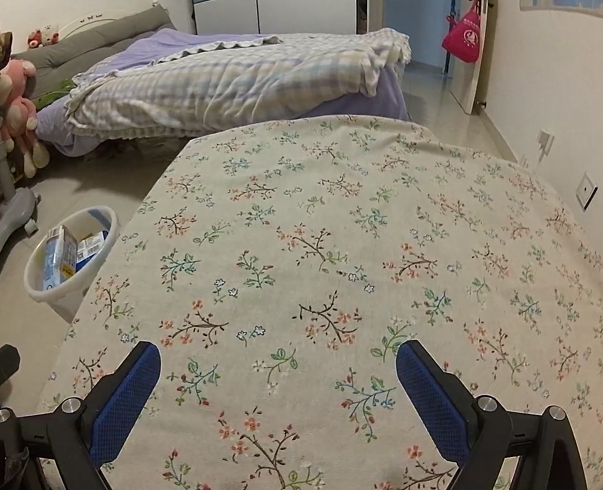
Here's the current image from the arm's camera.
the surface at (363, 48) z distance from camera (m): 0.50
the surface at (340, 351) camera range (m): 0.21
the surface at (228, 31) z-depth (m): 2.12
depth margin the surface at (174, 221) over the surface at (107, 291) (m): 0.07
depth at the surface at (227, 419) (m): 0.17
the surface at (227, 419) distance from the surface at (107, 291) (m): 0.19
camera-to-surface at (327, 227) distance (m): 0.31
